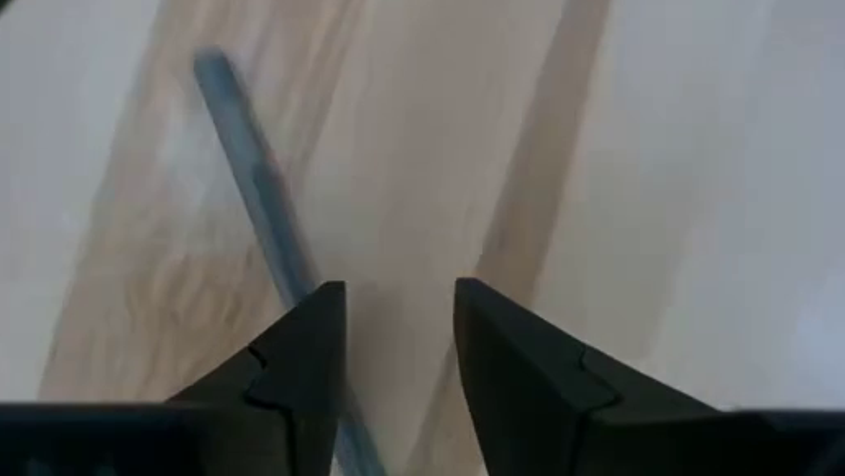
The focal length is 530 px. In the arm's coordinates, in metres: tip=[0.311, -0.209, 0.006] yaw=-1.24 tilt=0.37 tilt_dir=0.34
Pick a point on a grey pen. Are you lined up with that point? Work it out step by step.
Grey pen: pixel (250, 183)
Going straight down, the gripper lands at: (398, 296)
Gap right in the image ≈ -0.034 m
Gap up in the image ≈ 0.027 m
Image right, in the arm's axes = (cos(yaw), sin(yaw)) = (cos(-1.24), sin(-1.24)) = (0.325, -0.946)
Image up, in the arm's axes = (-sin(yaw), cos(yaw)) = (0.946, 0.325)
Move = gap right * image right + gap up * image up = -0.034 * (0.325, -0.946) + 0.027 * (0.946, 0.325) = (0.014, 0.041) m
New position = tip + move = (0.311, -0.209) + (0.014, 0.041) = (0.325, -0.168) m
Length of the move = sqrt(0.014^2 + 0.041^2) = 0.043 m
Lined up (within 0.02 m)? 0.043 >= 0.02, so no
